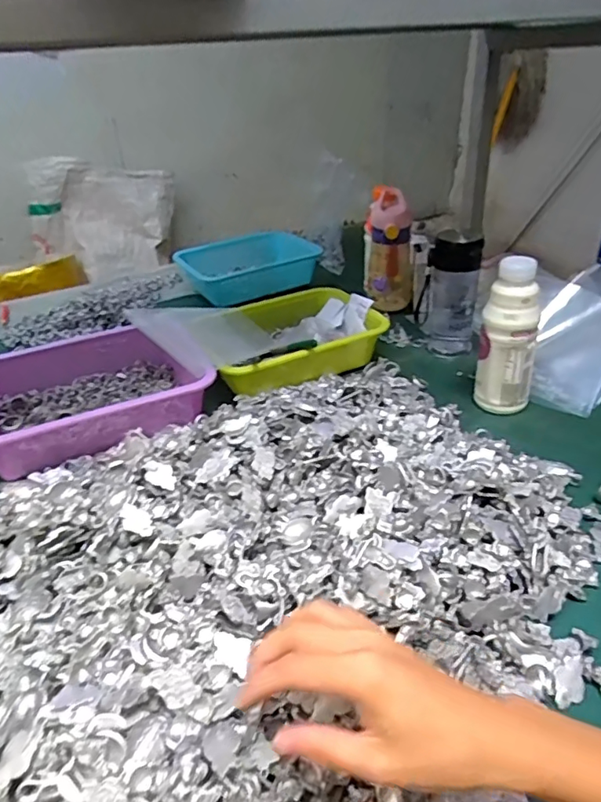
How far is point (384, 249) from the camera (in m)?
0.95
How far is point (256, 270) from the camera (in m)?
1.07
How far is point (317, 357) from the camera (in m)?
0.80
